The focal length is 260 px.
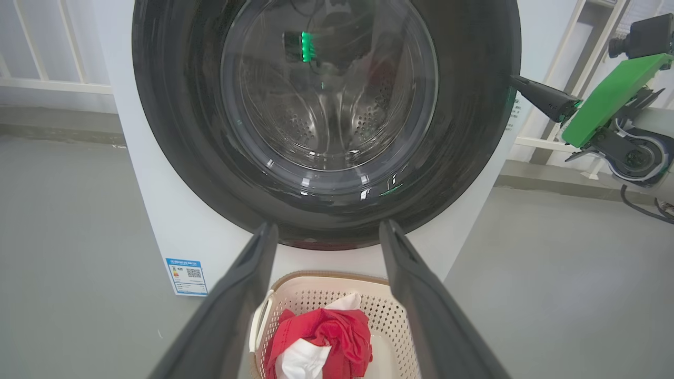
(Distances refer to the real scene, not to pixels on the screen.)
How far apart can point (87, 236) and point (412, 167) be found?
0.87 m

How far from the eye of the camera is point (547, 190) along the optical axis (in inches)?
52.16

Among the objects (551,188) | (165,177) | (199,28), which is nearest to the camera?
(199,28)

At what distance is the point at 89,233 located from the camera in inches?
27.14

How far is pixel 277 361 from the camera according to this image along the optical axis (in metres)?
0.36

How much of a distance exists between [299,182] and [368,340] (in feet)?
0.87

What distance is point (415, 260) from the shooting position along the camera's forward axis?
0.08 meters

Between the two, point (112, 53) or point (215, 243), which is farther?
point (215, 243)

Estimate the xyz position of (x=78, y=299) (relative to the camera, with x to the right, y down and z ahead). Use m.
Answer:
(-0.563, 0.251, 0.532)

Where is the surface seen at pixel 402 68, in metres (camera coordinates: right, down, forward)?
(0.090, -0.157, 0.346)

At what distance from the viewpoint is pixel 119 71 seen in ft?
1.05

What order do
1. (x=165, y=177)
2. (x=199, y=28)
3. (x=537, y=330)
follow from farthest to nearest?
(x=537, y=330) → (x=165, y=177) → (x=199, y=28)

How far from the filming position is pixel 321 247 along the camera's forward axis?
44.3cm

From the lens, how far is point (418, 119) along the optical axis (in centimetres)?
37.8

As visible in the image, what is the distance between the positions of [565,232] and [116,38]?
1414 mm

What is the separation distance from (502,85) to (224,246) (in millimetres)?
504

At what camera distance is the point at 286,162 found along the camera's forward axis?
17.06 inches

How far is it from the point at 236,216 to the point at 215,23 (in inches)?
10.38

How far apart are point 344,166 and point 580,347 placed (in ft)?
2.28

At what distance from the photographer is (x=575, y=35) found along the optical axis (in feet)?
3.74

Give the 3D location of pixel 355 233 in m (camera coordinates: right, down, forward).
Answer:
(0.032, 0.082, 0.424)

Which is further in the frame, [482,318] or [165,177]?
[482,318]

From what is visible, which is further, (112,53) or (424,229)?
(424,229)
